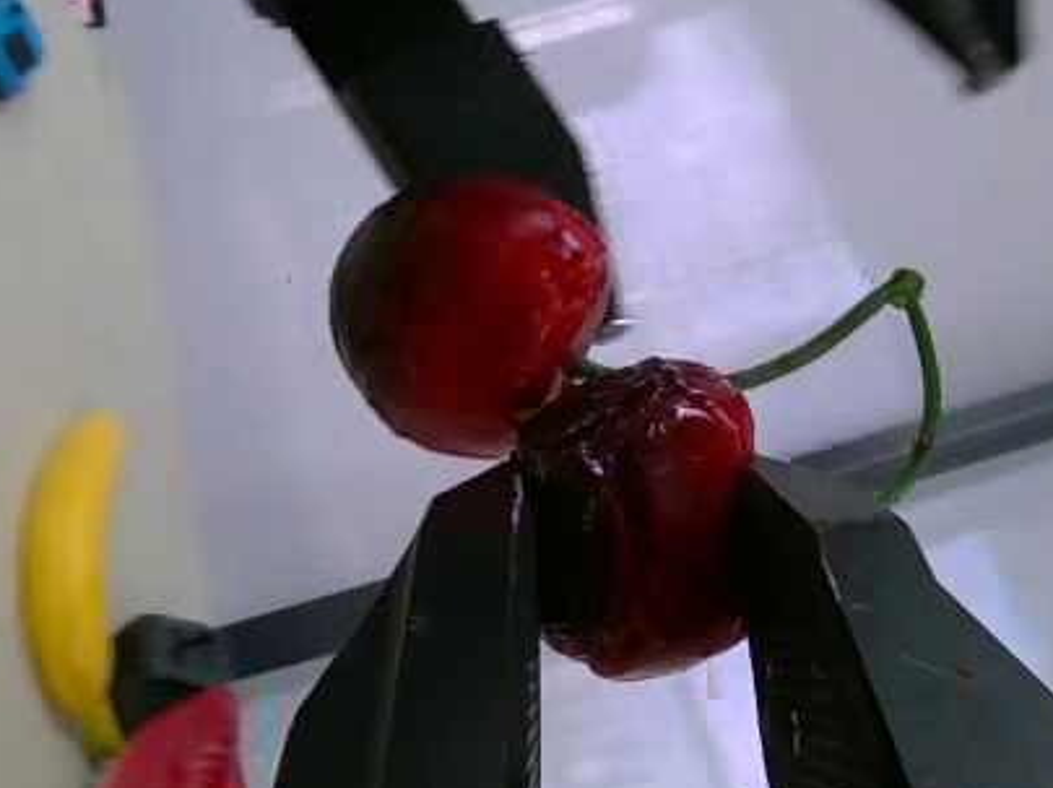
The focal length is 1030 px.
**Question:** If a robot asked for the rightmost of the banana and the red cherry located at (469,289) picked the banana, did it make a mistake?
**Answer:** yes

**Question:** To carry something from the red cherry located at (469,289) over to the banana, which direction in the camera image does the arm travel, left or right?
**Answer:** left

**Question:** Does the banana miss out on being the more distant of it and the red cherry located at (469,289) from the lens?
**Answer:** no

